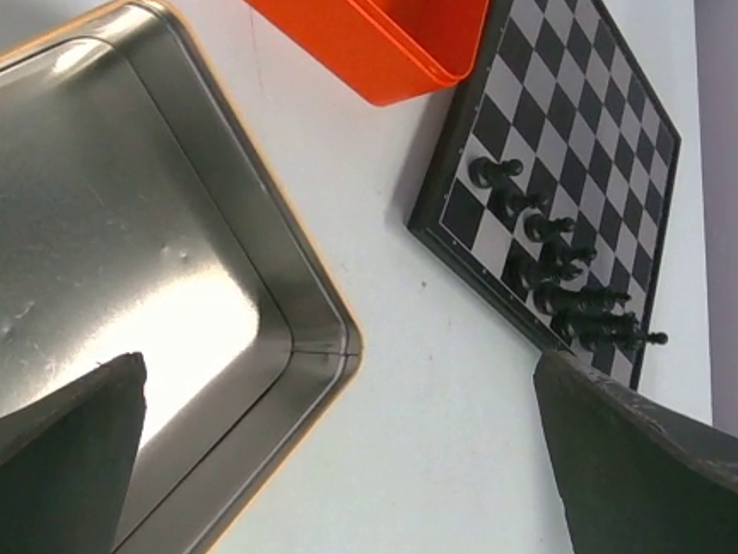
1. To protect a centred gripper from the board at column 559, row 98, on which side should a bumper pad go, right or left?
Right.
2. If the camera rolled a half turn around its lens axis, which side of the image would the black pawn at column 487, row 171 be on, left or right?
Left.
3. Would a small leftward shift of the gripper, as seen by the wrist camera, take it away from or toward the black pawn at column 487, row 171?
Away from.
4. Were the photo reflected across its vertical midline, where would the board at column 559, row 98 end up, left or right?
Left.
